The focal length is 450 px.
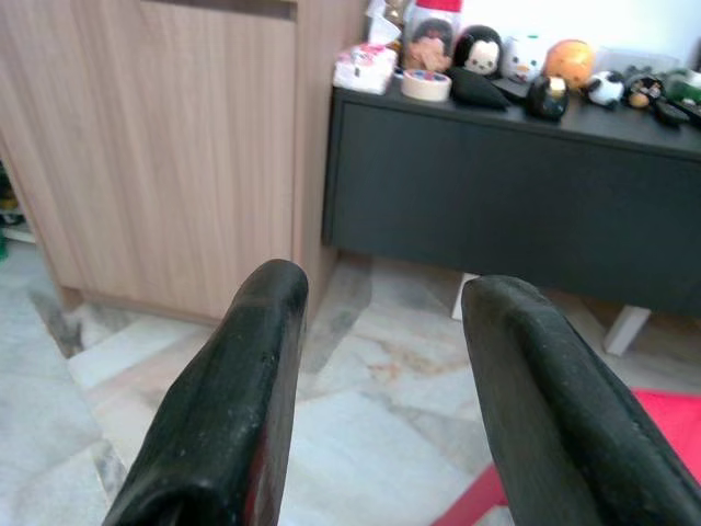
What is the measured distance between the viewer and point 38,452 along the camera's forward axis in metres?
0.772

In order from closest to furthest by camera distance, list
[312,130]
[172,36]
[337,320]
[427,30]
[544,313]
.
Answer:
1. [544,313]
2. [172,36]
3. [312,130]
4. [427,30]
5. [337,320]

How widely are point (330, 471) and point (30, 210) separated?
0.772 m

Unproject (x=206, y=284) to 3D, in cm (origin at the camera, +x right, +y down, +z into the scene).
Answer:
(-30.1, 4.7, 90.4)

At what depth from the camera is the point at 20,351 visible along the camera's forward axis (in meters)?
0.929

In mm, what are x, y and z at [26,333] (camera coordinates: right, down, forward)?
(-719, 159, 967)

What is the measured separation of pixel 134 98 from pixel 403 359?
2.465ft

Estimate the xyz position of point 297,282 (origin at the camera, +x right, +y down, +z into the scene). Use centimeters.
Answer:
(-1.2, 0.4, 9.5)

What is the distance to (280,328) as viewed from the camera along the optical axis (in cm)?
7.3

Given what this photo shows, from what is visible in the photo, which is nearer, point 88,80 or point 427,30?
point 88,80

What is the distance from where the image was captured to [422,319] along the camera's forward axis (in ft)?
3.787

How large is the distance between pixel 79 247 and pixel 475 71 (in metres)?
0.935

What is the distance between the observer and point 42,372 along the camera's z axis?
2.934 feet

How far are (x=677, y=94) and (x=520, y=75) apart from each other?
0.374 m

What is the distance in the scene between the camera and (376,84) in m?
0.790

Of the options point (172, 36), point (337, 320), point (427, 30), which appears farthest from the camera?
point (337, 320)

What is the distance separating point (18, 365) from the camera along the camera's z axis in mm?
902

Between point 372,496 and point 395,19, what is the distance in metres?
0.969

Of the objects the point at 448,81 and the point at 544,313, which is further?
the point at 448,81

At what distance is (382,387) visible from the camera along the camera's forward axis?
96.6 cm

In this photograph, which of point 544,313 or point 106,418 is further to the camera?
point 106,418

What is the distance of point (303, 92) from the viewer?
65.4 centimetres

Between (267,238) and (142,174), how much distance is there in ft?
0.797
